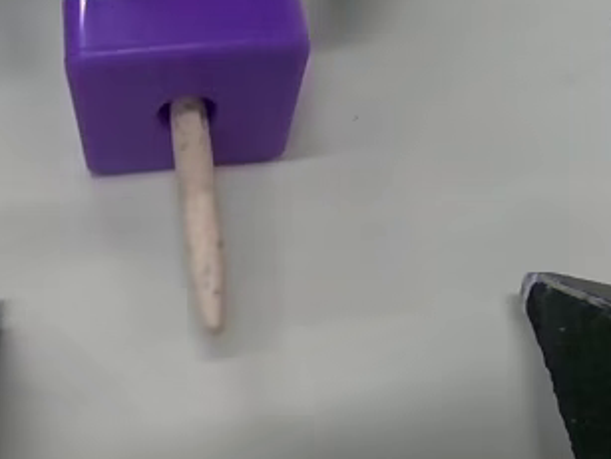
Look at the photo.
Looking at the surface at <393, 34> and the surface at <287, 418>, the camera sits closer to the surface at <287, 418>.
The estimated distance from the surface at <572, 342> to the surface at <60, 167> is 69 mm.
distance from the surface at <393, 34> to the surface at <2, 0> is roughly 59 mm
Between the surface at <2, 0> and the surface at <572, 342>, the one that comes first in depth is the surface at <572, 342>.
